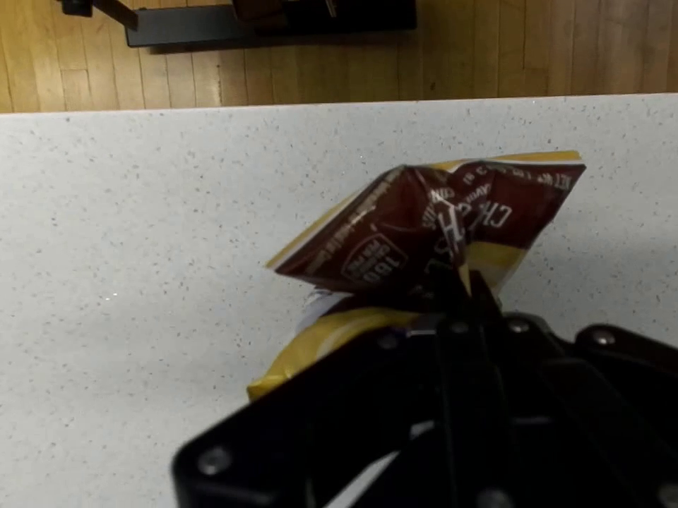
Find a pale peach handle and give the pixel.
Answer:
no pale peach handle visible
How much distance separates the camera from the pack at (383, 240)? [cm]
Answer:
15.7 cm
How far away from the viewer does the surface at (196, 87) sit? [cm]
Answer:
120.8 cm
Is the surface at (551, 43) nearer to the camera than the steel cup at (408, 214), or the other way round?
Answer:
no steel cup in view
